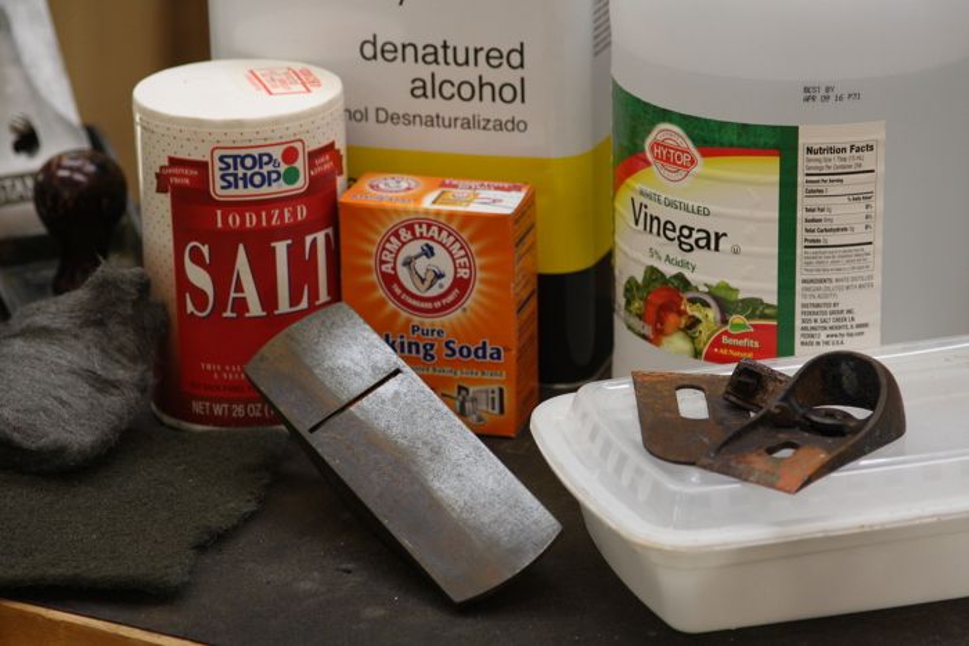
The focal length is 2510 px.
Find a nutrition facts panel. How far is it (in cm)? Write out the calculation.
Location: (838, 237)
Edges: (835, 347), (843, 126)
Span in the image = sqrt((843 - 835)^2 + (347 - 126)^2) = 221 px
Real span ≈ 8.3 cm
Depth = focal length * real span / span in the image = 2510 * 8.3 / 221 = 94.3 cm
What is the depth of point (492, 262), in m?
0.976
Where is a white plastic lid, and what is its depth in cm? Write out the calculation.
Location: (236, 93)
Edges: (133, 98), (341, 87)
Span in the image = sqrt((341 - 133)^2 + (98 - 87)^2) = 208 px
Real span ≈ 8.2 cm
Depth = focal length * real span / span in the image = 2510 * 8.2 / 208 = 99.0 cm
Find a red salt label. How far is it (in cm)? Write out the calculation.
Location: (241, 280)
Edges: (194, 423), (285, 147)
Span in the image = sqrt((285 - 194)^2 + (423 - 147)^2) = 291 px
Real span ≈ 11.4 cm
Depth = focal length * real span / span in the image = 2510 * 11.4 / 291 = 98.3 cm
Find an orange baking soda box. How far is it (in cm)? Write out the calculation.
Location: (450, 287)
Edges: (392, 176), (522, 425)
Span in the image = sqrt((522 - 392)^2 + (425 - 176)^2) = 281 px
Real span ≈ 11.1 cm
Depth = focal length * real span / span in the image = 2510 * 11.1 / 281 = 99.1 cm
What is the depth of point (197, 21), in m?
1.212
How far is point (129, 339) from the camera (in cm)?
97.8
